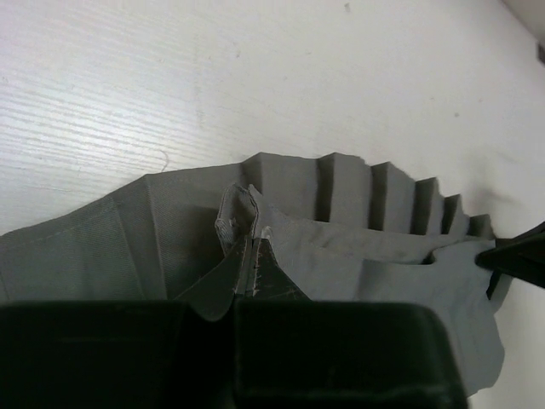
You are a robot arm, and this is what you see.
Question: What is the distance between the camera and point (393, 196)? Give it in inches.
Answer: 12.3

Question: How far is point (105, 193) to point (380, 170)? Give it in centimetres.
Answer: 23.3

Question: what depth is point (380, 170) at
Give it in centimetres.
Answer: 31.0

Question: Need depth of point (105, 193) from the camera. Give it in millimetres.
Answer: 189

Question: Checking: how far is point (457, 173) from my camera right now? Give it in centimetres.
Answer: 41.0

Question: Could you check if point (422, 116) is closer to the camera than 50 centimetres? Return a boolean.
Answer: true

